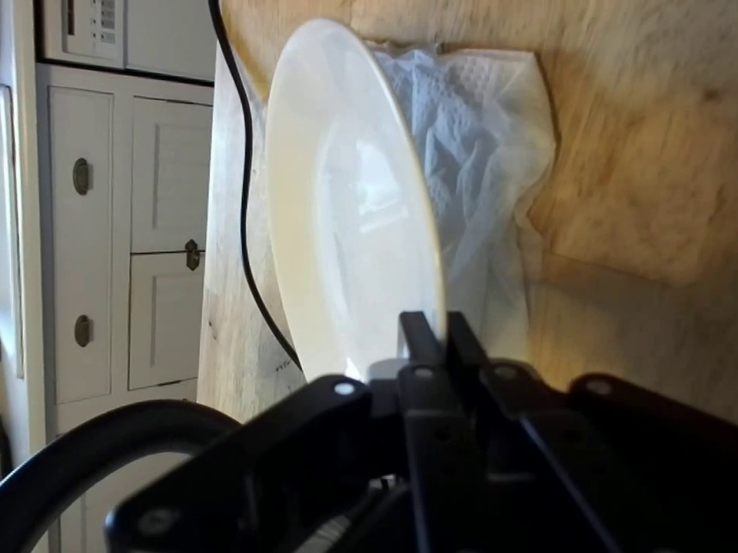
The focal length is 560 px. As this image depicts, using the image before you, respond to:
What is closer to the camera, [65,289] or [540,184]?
[540,184]

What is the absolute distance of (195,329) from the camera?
59.04 inches

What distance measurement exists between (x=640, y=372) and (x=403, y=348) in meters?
0.092

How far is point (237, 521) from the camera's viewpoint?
0.086 meters

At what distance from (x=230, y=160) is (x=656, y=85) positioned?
0.304 m

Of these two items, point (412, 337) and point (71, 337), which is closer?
point (412, 337)

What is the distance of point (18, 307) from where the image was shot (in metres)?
1.185

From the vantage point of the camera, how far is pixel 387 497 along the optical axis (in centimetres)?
9.3

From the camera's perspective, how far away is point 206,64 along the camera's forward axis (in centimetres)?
132.5

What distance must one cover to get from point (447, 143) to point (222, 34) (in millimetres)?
243

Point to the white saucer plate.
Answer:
[358, 200]

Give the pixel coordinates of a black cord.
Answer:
[245,205]

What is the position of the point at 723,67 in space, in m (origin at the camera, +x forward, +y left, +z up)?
(0.171, -0.102, 0.061)

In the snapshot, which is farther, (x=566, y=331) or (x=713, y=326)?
(x=566, y=331)

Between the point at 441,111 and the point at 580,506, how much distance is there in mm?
191

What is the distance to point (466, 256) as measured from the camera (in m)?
0.238

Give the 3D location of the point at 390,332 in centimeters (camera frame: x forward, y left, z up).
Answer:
(23.1, -0.9, -2.3)

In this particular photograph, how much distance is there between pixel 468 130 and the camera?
0.233 meters

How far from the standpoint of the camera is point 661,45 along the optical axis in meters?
0.183
